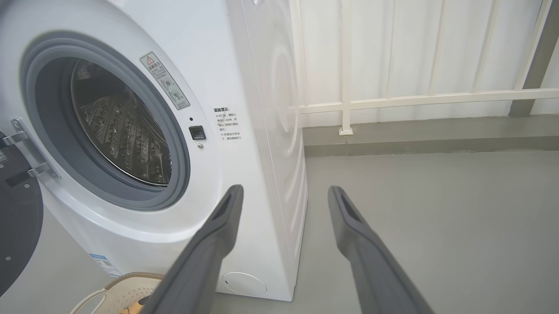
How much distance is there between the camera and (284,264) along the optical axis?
16.51 inches

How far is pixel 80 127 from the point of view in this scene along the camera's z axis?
447 millimetres

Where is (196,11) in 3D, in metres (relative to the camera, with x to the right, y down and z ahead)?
(-0.084, -0.154, 0.220)

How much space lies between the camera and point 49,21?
0.883ft

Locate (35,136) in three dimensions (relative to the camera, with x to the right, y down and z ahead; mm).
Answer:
(-464, -41, 391)

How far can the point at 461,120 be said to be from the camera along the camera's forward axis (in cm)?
101.7

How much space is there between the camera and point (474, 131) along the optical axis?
92.1 centimetres

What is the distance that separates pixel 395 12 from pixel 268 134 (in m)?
0.866

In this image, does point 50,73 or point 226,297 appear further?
point 226,297

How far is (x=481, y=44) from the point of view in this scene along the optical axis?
816 millimetres

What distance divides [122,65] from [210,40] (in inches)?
5.66

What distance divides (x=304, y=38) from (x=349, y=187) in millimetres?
673

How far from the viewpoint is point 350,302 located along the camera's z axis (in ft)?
1.580

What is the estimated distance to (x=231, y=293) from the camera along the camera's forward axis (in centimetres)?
50.9

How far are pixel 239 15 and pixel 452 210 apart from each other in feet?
2.629

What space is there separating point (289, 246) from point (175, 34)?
424 millimetres

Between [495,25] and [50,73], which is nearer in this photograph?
[50,73]

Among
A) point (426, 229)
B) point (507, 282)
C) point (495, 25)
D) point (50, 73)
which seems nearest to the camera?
point (50, 73)

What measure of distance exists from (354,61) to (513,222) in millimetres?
798

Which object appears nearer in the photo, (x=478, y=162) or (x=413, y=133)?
(x=478, y=162)

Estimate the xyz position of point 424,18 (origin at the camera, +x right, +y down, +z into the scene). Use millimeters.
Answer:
(586, -555, 819)

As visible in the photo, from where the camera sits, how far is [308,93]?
105.3cm

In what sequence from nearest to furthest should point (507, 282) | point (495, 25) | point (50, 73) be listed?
1. point (50, 73)
2. point (507, 282)
3. point (495, 25)
